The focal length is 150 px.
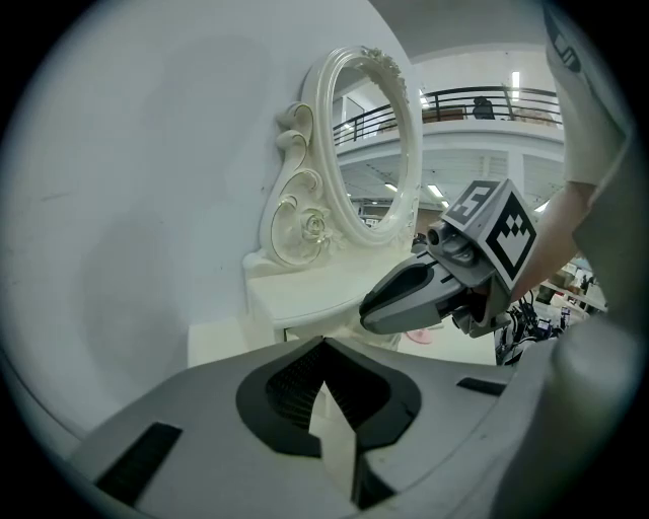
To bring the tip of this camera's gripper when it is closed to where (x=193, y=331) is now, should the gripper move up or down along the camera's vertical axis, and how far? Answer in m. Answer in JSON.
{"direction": "down", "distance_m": 0.080}

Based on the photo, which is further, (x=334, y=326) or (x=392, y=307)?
(x=334, y=326)

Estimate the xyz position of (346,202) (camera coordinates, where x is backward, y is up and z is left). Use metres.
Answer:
(-0.332, 0.131, -0.047)

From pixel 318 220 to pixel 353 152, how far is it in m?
3.676

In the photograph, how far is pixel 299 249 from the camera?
30.5 cm

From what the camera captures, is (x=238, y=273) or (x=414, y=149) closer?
(x=238, y=273)

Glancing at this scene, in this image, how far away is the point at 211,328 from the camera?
235mm

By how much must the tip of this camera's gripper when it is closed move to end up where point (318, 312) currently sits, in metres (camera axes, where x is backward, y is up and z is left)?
(-0.083, -0.015, 0.017)

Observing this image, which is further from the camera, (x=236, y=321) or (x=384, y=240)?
(x=384, y=240)

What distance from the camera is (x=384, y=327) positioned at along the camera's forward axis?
140mm

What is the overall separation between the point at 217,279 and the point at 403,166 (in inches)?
29.87

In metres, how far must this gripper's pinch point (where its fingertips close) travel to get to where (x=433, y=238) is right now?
0.140

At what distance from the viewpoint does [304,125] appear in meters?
0.227

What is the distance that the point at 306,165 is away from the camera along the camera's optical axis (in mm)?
261

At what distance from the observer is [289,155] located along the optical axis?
250 mm

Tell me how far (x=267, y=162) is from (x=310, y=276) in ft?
0.777

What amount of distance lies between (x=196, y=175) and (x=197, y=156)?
0.104 ft

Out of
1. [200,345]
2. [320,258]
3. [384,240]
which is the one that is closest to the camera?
[200,345]

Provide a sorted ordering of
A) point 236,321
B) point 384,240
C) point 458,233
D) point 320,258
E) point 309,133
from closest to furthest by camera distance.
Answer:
point 458,233 < point 309,133 < point 236,321 < point 320,258 < point 384,240

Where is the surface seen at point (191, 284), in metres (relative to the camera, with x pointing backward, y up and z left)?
(-0.217, -0.042, 0.236)

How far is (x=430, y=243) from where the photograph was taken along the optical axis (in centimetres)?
15.4

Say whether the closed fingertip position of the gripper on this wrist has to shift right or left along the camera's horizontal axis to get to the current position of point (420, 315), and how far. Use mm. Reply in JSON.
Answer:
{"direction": "right", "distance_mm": 77}

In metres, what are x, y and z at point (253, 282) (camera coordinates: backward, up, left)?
(-0.249, -0.038, 0.125)

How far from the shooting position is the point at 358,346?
94 millimetres

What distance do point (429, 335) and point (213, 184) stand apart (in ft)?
1.677

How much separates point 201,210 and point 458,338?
572 mm

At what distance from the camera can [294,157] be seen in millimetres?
247
